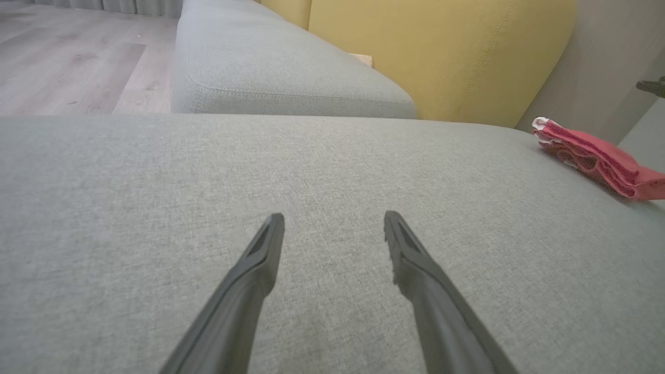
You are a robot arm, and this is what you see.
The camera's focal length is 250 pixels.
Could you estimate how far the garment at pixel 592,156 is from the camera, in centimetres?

The depth is 32.6 cm.

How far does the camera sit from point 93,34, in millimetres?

It's about 1720 mm away.

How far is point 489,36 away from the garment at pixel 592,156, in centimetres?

My estimate is 37.6 cm.

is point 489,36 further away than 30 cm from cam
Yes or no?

yes

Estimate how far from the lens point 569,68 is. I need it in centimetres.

Depth: 64.3 cm.

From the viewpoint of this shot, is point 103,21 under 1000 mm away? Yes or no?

no

